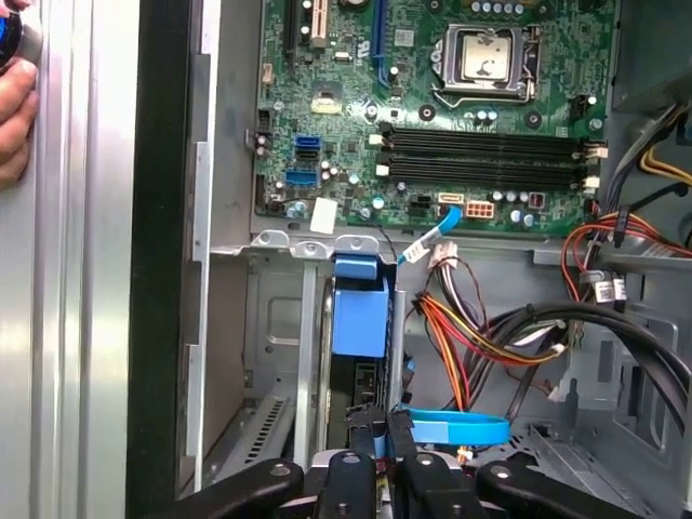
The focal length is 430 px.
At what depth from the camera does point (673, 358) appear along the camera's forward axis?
20.5cm

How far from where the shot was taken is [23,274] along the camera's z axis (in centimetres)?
33.8

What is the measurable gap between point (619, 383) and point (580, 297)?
5.9cm

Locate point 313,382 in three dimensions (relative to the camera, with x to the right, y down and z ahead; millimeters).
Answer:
(-14, 50, 181)

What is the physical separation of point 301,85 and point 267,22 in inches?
2.07

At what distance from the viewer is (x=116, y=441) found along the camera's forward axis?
1.137 feet

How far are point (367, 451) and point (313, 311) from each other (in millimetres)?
63

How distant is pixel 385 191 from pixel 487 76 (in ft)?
0.350

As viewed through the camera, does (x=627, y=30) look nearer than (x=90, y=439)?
Yes

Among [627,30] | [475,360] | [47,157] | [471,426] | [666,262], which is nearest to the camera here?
[471,426]

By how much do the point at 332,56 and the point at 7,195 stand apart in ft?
0.908

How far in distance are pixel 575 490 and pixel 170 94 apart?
173mm

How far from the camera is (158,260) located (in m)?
0.157

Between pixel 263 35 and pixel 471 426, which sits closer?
pixel 471 426

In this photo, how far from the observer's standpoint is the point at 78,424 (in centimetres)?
34.6

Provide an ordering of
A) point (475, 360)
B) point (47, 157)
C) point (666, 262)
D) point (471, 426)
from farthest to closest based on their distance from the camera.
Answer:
point (47, 157), point (475, 360), point (666, 262), point (471, 426)

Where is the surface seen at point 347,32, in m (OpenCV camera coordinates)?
(0.001, -0.167, 0.305)

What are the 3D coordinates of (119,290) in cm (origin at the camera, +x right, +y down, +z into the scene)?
(-18.0, 2.0, 33.8)

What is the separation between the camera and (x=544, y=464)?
0.280 meters

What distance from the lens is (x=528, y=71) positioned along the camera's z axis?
0.299 m

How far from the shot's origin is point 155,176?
156 mm

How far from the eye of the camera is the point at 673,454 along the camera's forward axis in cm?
22.0

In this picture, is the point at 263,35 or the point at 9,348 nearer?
the point at 263,35
